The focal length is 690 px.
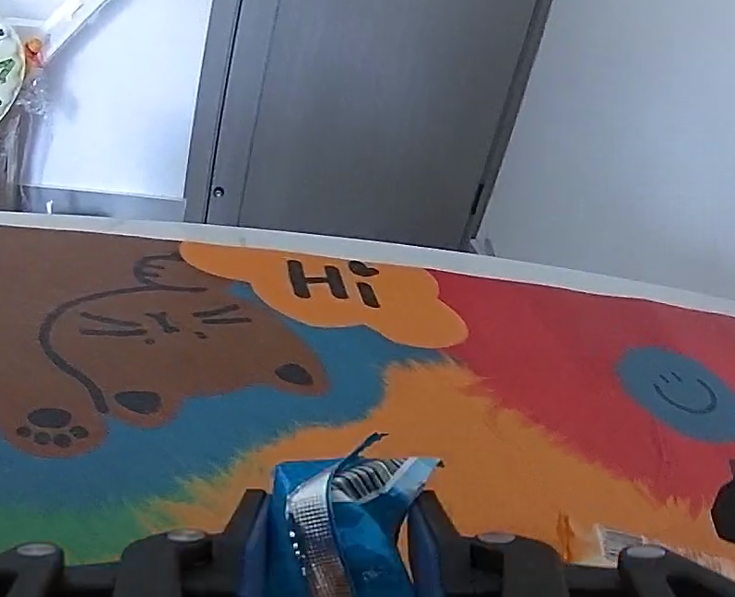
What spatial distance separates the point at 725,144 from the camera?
3.443 feet

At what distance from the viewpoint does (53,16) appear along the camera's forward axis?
138.9 centimetres

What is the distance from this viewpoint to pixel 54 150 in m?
1.651

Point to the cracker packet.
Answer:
(608, 544)

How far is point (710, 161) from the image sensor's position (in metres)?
1.090

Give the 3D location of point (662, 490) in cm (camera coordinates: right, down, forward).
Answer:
(14.0, 8.8, 29.3)

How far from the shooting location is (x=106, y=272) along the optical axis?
0.341m

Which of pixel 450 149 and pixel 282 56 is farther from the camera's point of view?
pixel 450 149

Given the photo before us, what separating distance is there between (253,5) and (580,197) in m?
0.903

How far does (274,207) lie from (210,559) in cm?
181.4

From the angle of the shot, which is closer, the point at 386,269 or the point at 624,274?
the point at 386,269

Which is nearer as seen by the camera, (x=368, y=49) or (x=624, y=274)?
(x=624, y=274)

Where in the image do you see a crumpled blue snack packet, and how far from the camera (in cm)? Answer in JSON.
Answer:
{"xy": [340, 557], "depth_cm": 12.6}

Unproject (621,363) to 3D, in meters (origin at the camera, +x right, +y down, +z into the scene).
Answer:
(0.149, 0.036, 0.384)

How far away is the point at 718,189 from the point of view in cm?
106.5

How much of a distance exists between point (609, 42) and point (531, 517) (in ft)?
4.646

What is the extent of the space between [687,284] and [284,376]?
3.357 feet

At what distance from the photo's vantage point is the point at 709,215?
108.3 cm

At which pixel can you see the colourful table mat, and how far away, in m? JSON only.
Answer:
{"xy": [165, 373], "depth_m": 0.285}

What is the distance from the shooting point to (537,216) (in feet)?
5.503
